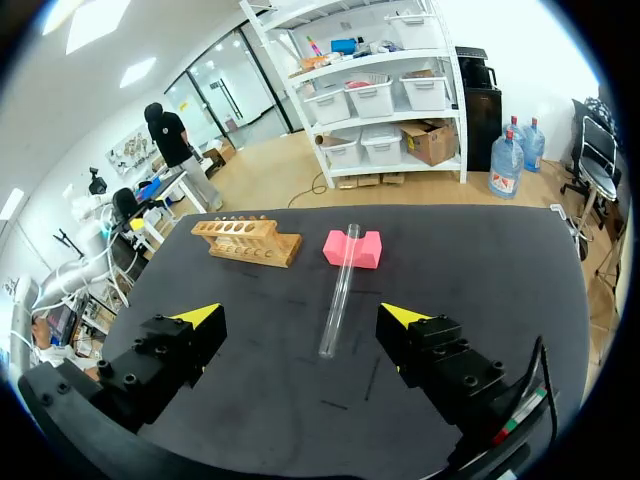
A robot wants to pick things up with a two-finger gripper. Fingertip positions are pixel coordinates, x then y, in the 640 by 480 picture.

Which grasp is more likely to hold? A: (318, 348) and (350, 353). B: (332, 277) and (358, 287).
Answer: B

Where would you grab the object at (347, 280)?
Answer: [[331, 286], [385, 259]]

